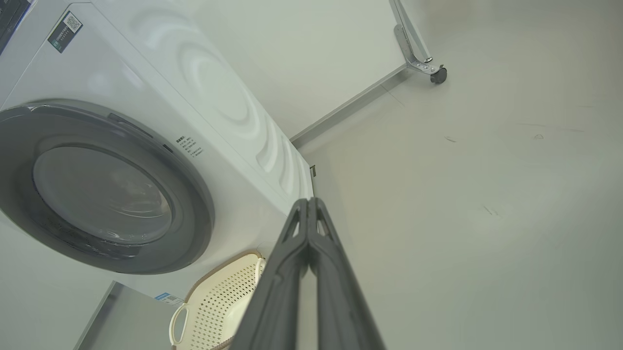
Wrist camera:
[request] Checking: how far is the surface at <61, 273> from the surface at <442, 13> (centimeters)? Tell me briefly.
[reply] They're about 242.9 centimeters apart.
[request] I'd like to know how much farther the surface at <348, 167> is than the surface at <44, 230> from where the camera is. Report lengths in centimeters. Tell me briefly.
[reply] Depth difference is 35.7 centimeters.
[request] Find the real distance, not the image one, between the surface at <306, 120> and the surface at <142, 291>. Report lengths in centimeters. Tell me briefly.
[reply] roughly 88.2 centimeters
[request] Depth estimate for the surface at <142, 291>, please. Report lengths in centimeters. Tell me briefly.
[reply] Maybe 72.2 centimeters.
